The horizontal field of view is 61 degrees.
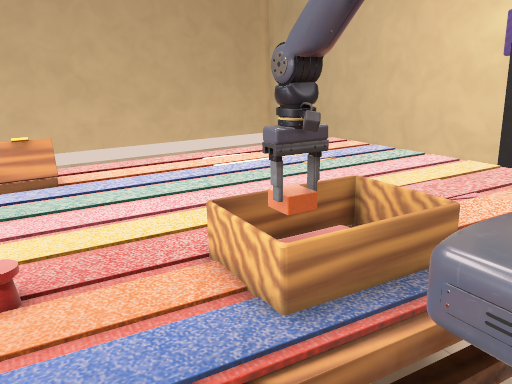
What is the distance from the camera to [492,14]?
4.414m

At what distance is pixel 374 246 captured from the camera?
0.693 meters

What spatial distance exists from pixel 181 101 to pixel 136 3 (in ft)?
5.482

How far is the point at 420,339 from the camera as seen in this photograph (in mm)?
629

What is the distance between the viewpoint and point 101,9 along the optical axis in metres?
6.672

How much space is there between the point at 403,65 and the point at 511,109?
2.195 m

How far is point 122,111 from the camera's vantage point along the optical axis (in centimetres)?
714.3

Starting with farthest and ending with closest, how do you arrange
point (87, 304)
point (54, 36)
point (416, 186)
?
1. point (54, 36)
2. point (416, 186)
3. point (87, 304)

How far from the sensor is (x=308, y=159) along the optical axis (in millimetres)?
803

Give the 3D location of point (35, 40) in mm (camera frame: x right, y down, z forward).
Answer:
(-3197, -2197, 6342)

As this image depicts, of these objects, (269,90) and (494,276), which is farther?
(269,90)

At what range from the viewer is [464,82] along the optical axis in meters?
4.797

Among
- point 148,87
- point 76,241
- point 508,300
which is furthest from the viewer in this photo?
point 148,87

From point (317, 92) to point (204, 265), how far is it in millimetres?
371

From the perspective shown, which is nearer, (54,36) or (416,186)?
(416,186)

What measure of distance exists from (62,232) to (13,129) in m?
6.332

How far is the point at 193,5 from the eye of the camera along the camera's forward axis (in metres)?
7.331

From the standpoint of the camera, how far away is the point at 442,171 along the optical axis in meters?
1.494

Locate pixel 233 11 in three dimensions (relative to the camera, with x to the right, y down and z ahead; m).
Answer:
(-0.396, -3.173, 7.690)

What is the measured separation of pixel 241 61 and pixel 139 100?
2011 mm

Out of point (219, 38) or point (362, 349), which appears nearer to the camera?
point (362, 349)

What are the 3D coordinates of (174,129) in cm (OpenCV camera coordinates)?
(-142.2, -109.0, 763.1)

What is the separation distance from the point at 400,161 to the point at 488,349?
1392mm
